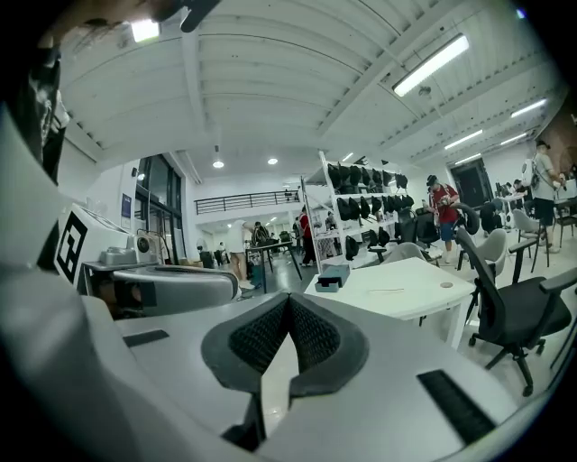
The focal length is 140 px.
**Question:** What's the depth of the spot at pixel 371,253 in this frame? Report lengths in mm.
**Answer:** 1654 mm.

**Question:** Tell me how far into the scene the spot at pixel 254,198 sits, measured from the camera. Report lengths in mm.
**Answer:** 6939 mm.

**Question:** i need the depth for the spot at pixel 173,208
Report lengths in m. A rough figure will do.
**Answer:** 4.64 m.

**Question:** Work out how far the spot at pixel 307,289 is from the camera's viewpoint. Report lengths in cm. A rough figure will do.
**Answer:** 82 cm.

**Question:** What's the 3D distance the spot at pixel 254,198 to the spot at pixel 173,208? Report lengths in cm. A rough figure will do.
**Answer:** 384 cm.

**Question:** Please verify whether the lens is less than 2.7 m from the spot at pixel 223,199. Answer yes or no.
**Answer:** No.

